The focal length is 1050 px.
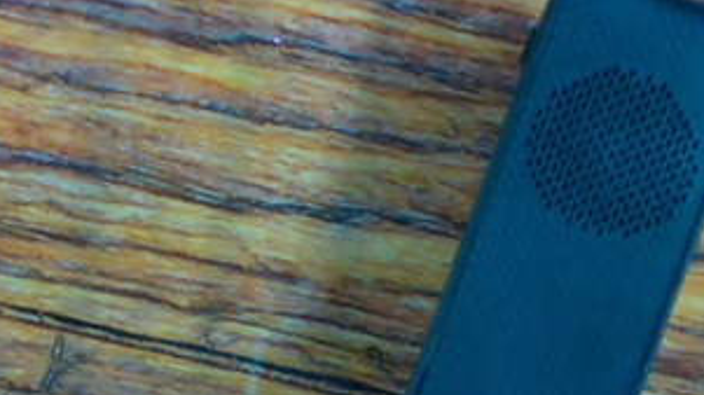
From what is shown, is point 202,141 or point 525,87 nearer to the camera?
point 525,87

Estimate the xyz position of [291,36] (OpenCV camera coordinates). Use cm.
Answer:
(-1.8, -5.0, 33.6)

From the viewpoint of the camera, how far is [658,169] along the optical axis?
0.896ft

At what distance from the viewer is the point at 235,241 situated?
0.337 meters

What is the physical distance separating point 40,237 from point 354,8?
4.72 inches

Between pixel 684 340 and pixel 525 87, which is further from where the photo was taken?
pixel 684 340

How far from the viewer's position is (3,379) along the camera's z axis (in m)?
0.340

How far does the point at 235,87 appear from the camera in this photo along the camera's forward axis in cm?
33.7

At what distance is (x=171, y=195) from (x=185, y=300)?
33 millimetres

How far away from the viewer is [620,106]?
0.901 ft

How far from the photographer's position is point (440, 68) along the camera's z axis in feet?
1.097

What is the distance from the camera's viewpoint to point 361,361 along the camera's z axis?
337 millimetres

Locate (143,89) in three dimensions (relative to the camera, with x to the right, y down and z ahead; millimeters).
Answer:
(-63, -32, 338)

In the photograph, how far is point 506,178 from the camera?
0.278m

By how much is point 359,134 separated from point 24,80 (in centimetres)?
10.2

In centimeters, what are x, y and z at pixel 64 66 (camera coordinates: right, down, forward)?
(-8.7, -3.9, 33.8)

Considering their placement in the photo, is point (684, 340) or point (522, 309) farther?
point (684, 340)

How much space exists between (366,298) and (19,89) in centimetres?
12.2

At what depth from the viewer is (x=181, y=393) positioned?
339mm

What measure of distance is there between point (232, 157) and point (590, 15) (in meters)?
0.122

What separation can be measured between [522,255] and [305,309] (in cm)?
8.7
